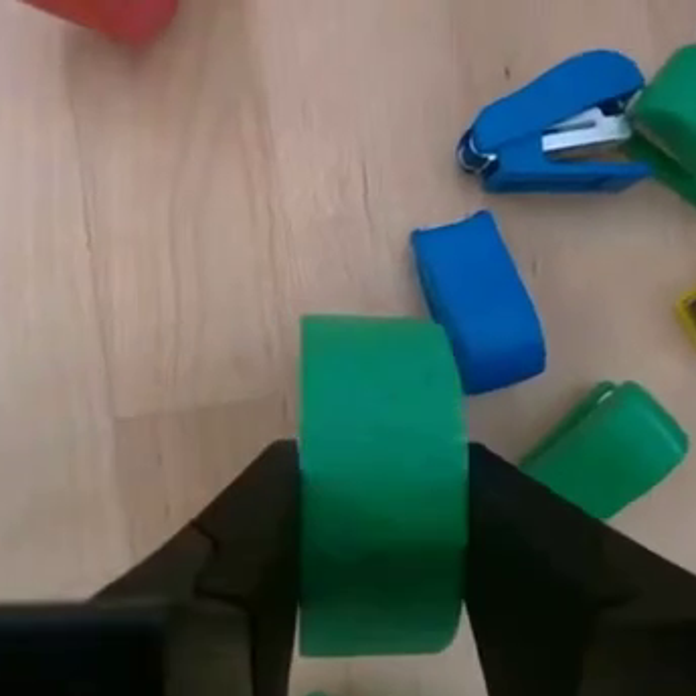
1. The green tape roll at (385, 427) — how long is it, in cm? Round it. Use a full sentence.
The length of the green tape roll at (385, 427) is about 5 cm.
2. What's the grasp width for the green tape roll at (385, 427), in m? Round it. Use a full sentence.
To grasp the green tape roll at (385, 427), the gripper must open about 0.02 m.
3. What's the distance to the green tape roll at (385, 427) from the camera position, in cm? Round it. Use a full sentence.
The green tape roll at (385, 427) is at a depth of 9 cm.
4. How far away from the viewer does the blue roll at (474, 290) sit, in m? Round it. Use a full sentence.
Looking through the camera, the blue roll at (474, 290) is about 0.14 m away.
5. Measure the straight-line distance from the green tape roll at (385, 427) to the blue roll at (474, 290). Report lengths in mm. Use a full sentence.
The straight-line distance between the green tape roll at (385, 427) and the blue roll at (474, 290) is 54 mm.
